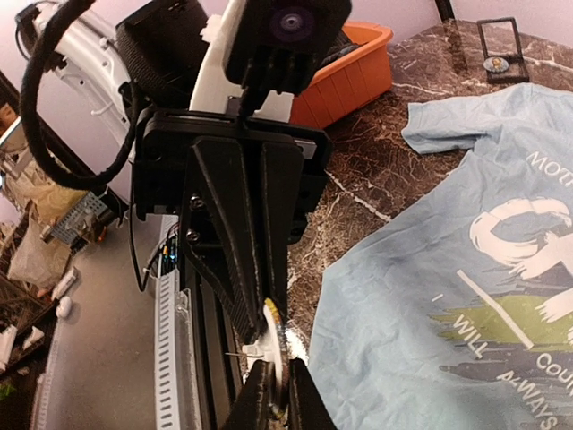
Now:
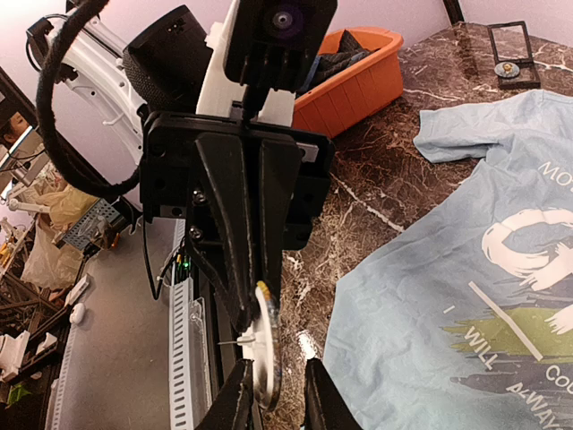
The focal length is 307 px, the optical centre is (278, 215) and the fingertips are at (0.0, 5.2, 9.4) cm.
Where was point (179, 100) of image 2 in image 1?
[172, 85]
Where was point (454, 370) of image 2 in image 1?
[443, 358]
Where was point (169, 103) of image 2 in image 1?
[161, 88]
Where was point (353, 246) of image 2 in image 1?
[340, 236]
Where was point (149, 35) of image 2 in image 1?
[147, 13]
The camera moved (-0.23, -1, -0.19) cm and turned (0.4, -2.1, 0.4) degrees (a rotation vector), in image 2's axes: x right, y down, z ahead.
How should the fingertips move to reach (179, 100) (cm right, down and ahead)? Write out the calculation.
Match in image 1: (172, 85)
Lens distortion: too large to triangulate
Estimated depth ≈ 19.1 cm
Right of the camera ≈ -6.7 cm
Down from the camera ≈ -7.8 cm
Offset = (right, down, depth) − fingertips = (-6.7, -7.8, 19.1) − (0.0, 5.2, 9.4) = (-6.7, -13.0, 9.7) cm
Between the fingers? no
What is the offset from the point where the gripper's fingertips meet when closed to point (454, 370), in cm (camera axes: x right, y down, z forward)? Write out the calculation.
Match in image 1: (443, 358)
Lens distortion: too large to triangulate
Estimated depth ≈ 19.1 cm
Right of the camera ≈ 13.7 cm
Down from the camera ≈ 12.0 cm
Offset = (right, down, depth) − fingertips = (13.7, 12.0, 19.1) − (0.0, 5.2, 9.4) = (13.7, 6.8, 9.7) cm
Between the fingers? no
